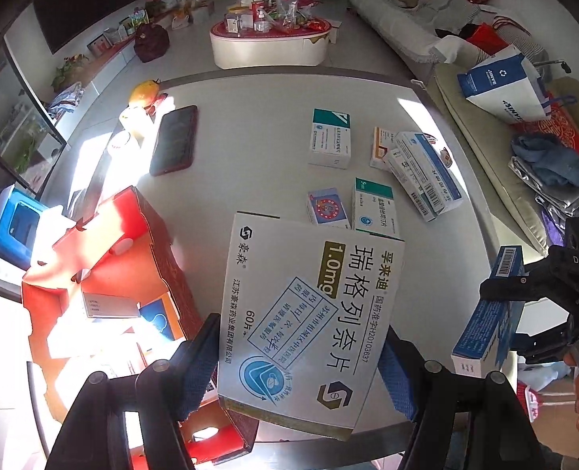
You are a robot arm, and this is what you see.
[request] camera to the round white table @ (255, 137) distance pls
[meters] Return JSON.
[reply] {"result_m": 0.314}
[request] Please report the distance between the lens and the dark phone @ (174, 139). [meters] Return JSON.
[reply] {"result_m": 0.312}
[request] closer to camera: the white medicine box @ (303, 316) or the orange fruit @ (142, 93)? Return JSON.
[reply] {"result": "white medicine box"}
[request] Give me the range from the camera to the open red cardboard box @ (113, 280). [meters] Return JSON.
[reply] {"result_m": 0.229}
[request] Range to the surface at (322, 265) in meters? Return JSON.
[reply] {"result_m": 0.090}
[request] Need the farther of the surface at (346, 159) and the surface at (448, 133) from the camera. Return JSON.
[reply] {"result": "surface at (448, 133)"}
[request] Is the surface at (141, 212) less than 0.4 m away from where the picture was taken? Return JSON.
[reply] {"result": true}
